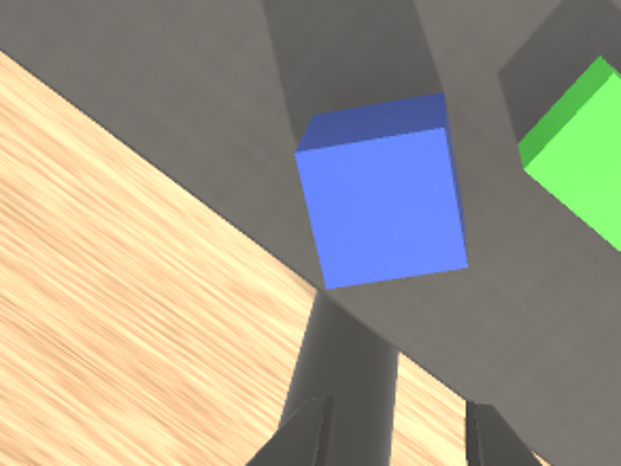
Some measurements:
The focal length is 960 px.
Input: camera to the spot at pixel x=86, y=98 longer than camera to the block seen at x=383, y=192? Reply YES or NO.
Output: YES
Input: camera to the spot at pixel x=500, y=45 longer than camera to the spot at pixel x=39, y=126? Reply YES or NO.
Output: NO
Input: camera to the spot at pixel x=362, y=81 longer than camera to the spot at pixel x=196, y=411? Reply YES or NO.
Output: NO
Input: camera to the spot at pixel x=351, y=243 longer than camera to the spot at pixel x=509, y=352? Reply YES or NO.
Output: NO
Input: how far between the block seen at x=383, y=192 and the spot at pixel x=39, y=126
Measure in centimeters. Digits only.
Output: 77.5
Input: Q: distance between the spot at pixel x=500, y=45 and the spot at pixel x=509, y=352? Measure in centimeters. Digits only.
Output: 10.3
